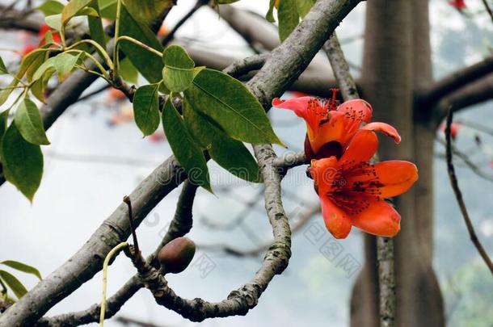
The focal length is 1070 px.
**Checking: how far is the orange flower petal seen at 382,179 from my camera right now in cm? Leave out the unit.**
86.0

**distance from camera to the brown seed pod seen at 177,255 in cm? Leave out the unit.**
78.0

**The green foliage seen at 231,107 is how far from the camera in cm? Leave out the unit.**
78.4

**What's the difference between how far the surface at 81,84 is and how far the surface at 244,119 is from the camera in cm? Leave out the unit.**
38.3

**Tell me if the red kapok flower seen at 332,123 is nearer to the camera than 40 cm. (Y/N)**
N

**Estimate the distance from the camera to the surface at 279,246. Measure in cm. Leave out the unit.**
77.7

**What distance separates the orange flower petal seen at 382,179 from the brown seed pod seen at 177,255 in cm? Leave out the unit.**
18.8

